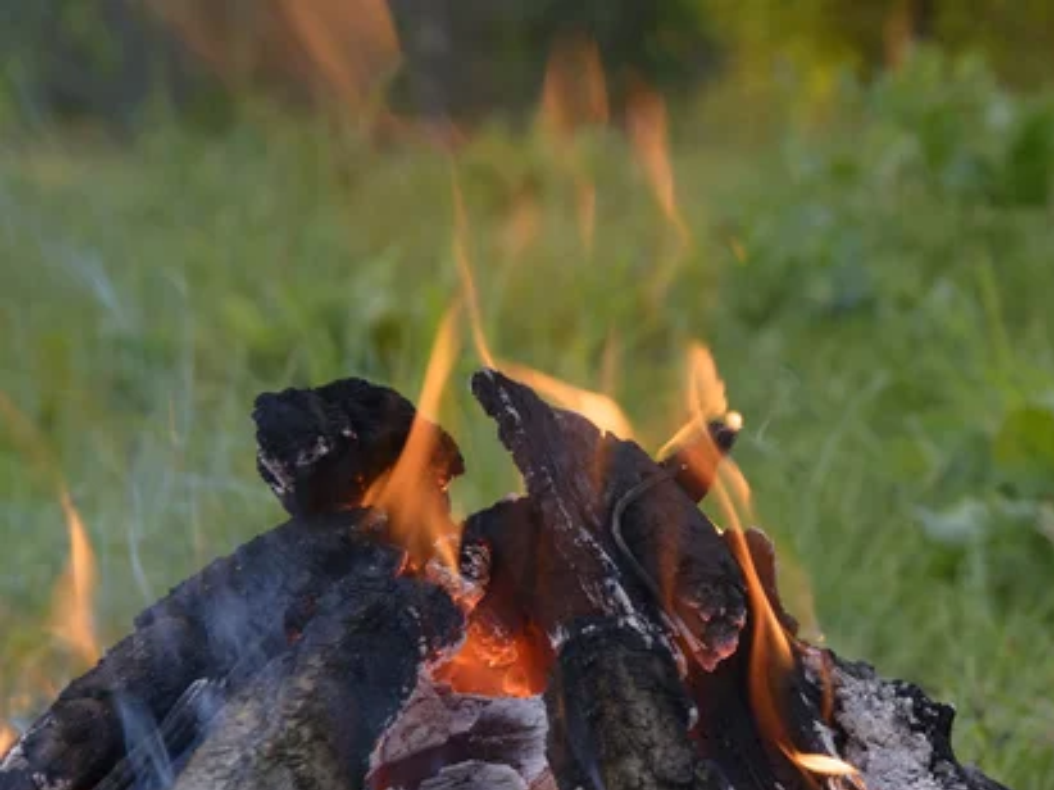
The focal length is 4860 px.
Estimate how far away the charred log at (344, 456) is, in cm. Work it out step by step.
Opposite edges: (261, 477), (454, 439)
Actual span ~ 9.1 cm
Apparent span = sqrt((454 - 261)**2 + (477 - 439)**2) = 197 px
Depth = focal length * actual span / apparent span = 4860 * 9.1 / 197 = 224.5 cm
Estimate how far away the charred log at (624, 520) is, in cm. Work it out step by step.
Opposite edges: (479, 371), (729, 658)
Actual span ~ 17.3 cm
Apparent span = sqrt((729 - 479)**2 + (658 - 371)**2) = 381 px
Depth = focal length * actual span / apparent span = 4860 * 17.3 / 381 = 220.7 cm
